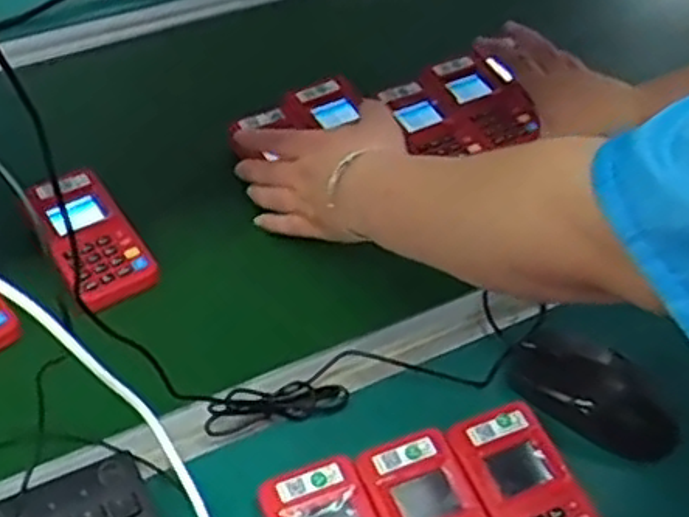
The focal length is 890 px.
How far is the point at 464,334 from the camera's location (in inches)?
24.40

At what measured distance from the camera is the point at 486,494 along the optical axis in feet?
1.721

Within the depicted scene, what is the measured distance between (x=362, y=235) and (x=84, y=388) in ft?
0.762

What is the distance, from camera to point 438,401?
577 mm

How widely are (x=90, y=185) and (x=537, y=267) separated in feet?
1.230

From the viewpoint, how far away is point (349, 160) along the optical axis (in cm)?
60.7

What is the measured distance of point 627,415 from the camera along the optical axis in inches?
21.99

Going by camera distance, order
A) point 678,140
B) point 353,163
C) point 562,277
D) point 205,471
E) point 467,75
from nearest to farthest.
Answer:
point 678,140 < point 562,277 < point 205,471 < point 353,163 < point 467,75

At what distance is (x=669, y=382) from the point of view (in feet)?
1.864

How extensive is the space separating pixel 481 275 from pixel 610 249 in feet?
0.317

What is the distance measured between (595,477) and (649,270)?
21.0 cm

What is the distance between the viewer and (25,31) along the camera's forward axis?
0.920 meters

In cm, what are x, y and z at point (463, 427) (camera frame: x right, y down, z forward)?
(7.3, 10.5, 54.8)

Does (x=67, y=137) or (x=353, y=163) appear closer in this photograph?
(x=353, y=163)

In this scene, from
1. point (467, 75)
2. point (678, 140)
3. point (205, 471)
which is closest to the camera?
point (678, 140)

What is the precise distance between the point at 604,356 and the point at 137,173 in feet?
1.794

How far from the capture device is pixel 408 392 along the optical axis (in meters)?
0.577

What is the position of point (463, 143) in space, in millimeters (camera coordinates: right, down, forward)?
(98, -94, 743)

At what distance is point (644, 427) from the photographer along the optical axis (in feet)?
1.839

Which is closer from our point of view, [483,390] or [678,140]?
[678,140]

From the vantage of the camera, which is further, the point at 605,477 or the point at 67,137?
the point at 67,137

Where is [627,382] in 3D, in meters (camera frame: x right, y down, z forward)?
(0.179, 0.079, 0.564)

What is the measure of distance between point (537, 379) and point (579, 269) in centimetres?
15.8
